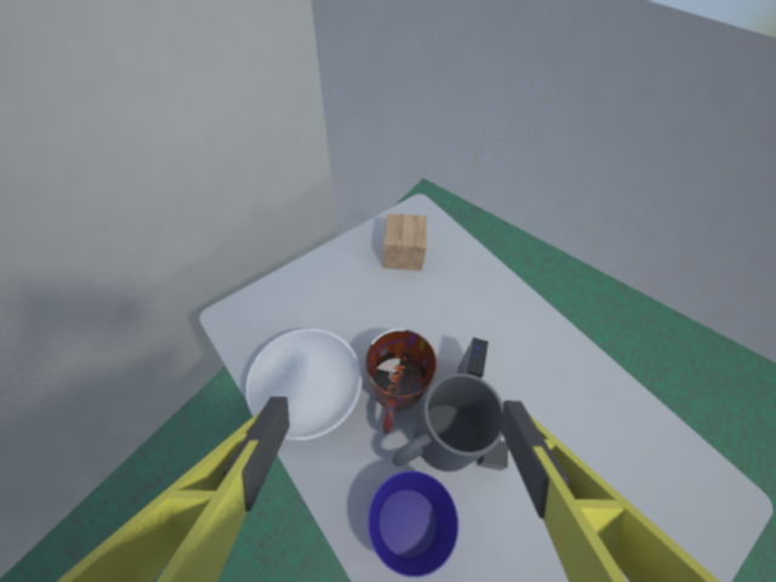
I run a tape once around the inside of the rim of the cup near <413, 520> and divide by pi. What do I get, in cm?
7.9
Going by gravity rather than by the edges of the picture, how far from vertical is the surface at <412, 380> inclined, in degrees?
90
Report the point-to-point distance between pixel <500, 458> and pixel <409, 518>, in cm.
11.3
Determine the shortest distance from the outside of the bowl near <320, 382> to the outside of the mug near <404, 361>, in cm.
0.7
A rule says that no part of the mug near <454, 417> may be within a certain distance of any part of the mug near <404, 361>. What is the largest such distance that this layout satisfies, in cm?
0.7
